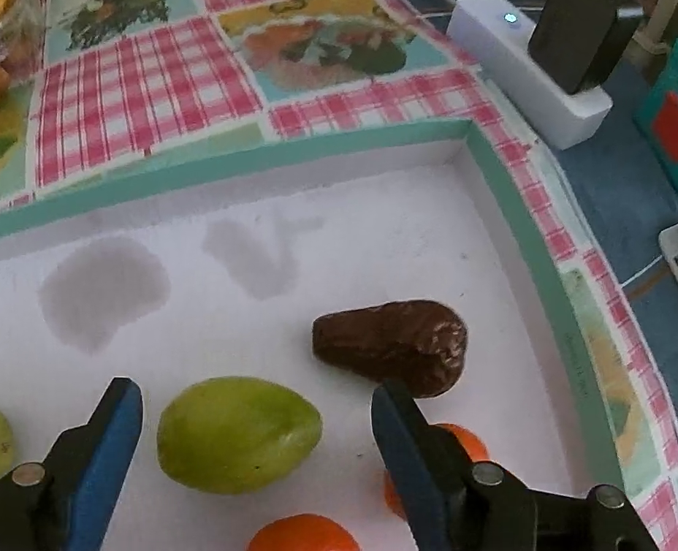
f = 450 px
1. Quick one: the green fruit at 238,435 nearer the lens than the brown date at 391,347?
yep
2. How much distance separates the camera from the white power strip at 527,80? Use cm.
23.1 centimetres
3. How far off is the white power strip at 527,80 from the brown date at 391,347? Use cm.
18.7 centimetres
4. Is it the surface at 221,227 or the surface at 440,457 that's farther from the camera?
the surface at 221,227
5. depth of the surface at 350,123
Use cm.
21.3 centimetres
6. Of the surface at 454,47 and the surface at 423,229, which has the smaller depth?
the surface at 423,229
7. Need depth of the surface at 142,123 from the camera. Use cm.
20.4 centimetres
